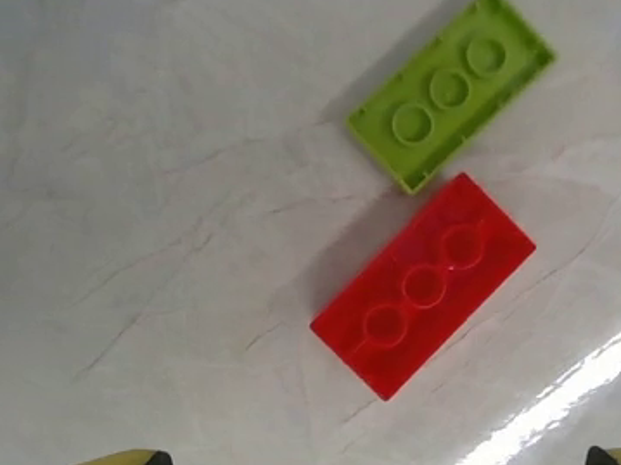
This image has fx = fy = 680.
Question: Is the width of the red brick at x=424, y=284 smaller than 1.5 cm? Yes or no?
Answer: No

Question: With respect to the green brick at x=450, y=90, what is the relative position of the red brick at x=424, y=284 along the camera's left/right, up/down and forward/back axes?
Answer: Left by 0.9 cm, down by 5.9 cm, back by 1.3 cm

